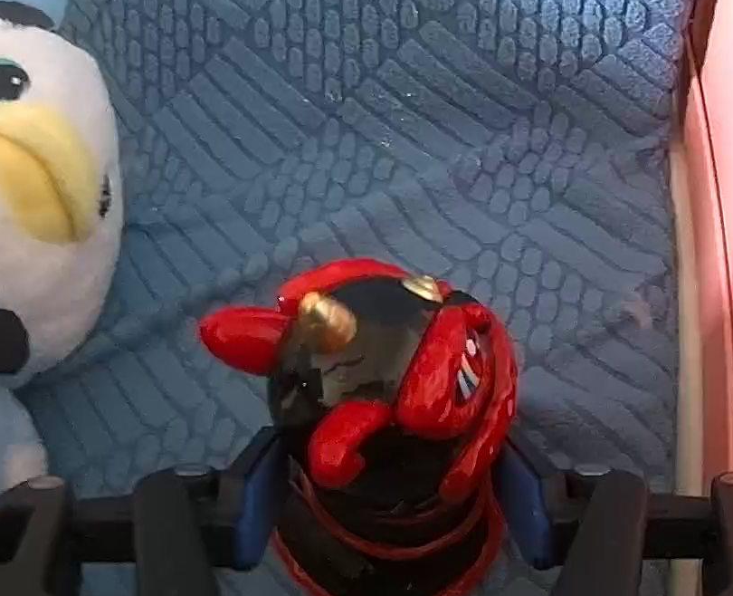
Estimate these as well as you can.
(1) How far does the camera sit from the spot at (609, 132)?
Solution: 26.0 centimetres or so.
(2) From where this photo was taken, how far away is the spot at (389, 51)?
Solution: Depth: 26.9 centimetres.
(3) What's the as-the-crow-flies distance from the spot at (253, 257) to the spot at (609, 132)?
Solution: It's about 15.4 centimetres.
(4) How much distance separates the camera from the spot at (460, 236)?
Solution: 24.2 centimetres, roughly.
